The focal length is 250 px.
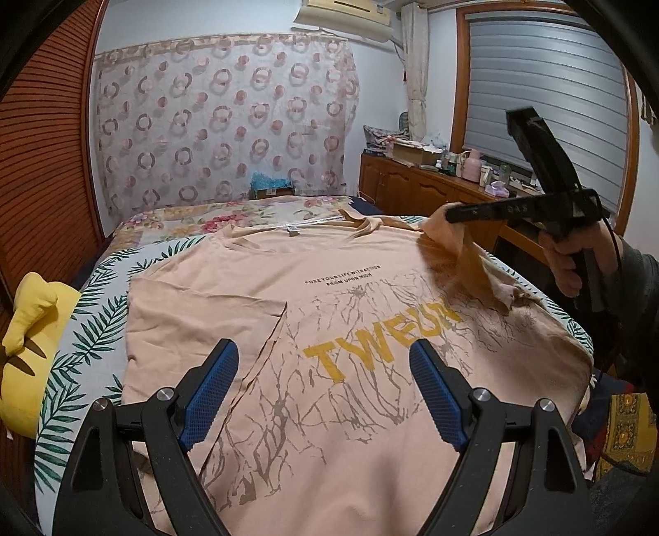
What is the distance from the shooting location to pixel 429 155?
161.8 cm

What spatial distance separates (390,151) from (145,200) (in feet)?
6.665

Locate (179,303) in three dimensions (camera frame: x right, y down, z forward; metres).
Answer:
(-0.147, 0.026, 0.231)

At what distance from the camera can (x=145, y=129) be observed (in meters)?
1.316

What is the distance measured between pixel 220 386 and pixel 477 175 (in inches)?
75.14

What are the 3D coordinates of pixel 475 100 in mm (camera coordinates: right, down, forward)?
(1184, -1372, 1353)

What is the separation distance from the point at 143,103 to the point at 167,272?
1.955m

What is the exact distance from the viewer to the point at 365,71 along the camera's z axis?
1710 mm

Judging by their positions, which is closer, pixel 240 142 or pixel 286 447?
pixel 286 447

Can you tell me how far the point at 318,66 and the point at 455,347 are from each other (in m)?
2.282

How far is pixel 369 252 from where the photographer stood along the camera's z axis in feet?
1.185

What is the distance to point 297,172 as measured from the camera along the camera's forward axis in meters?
2.045

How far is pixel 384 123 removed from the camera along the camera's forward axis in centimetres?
207.1

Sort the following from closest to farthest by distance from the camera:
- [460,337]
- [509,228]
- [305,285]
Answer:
[460,337] → [305,285] → [509,228]

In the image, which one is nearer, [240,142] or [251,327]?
[251,327]

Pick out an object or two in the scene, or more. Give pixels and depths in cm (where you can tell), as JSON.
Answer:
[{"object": "bed", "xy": [99, 313]}, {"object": "peach t-shirt", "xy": [330, 297], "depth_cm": 26.9}]

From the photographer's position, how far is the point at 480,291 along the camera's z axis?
292 mm

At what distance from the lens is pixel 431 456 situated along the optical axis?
0.126 m
